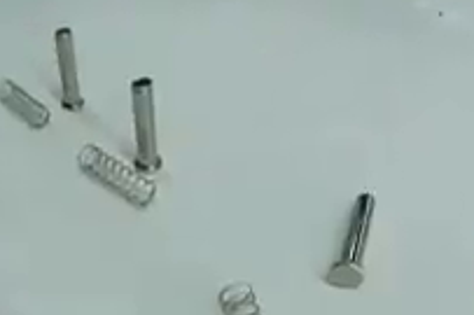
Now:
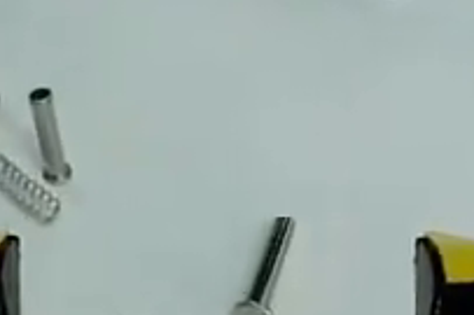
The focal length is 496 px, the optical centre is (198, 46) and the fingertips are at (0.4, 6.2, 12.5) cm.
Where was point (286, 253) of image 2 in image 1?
[368, 227]
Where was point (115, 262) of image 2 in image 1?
[212, 236]
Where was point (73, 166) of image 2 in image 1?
[163, 158]
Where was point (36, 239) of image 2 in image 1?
[132, 220]
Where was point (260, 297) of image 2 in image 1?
[350, 261]
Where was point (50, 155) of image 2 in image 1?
[144, 145]
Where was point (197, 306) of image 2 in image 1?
[293, 272]
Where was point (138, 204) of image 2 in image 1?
[229, 188]
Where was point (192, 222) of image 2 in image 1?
[281, 203]
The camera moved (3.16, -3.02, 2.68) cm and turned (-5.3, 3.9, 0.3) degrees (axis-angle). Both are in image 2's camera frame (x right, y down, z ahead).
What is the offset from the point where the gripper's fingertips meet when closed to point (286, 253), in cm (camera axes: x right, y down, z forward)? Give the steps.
Same point in image 1: (368, 227)
Lens distortion: large, but it mostly cancels out here
Corrected for the turn = (368, 227) rotated by (5.3, -3.9, -0.3) degrees = (328, 173)
Disparity in y = 173 - 253 = -80 px
Pixels from centre = 173 - 46 = 127 px
Depth = (focal length * move down - pixels from centre * move ahead) / disparity = (496 * (-3.02) - 127 * 2.68) / (-80) = (-1497.92 - 340.36) / (-80) = -1838.28 / (-80) = 23.0 cm
Right of the camera: about 4.4 cm
Down from the camera: about 10.4 cm
Offset = (right, down, depth) - fingertips = (4.4, 10.4, 23.0) - (0.4, 6.2, 12.5) = (4.0, 4.2, 10.5) cm
Between the fingers? no
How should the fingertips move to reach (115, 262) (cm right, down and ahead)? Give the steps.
Same point in image 1: (212, 236)
Lens distortion: too large to triangulate
Depth by eye: about 22.3 cm
Right of the camera: about -4.0 cm
Down from the camera: about 10.6 cm
Offset = (right, down, depth) - fingertips = (-4.0, 10.6, 22.3) - (0.4, 6.2, 12.5) = (-4.4, 4.4, 9.8) cm
Between the fingers? no
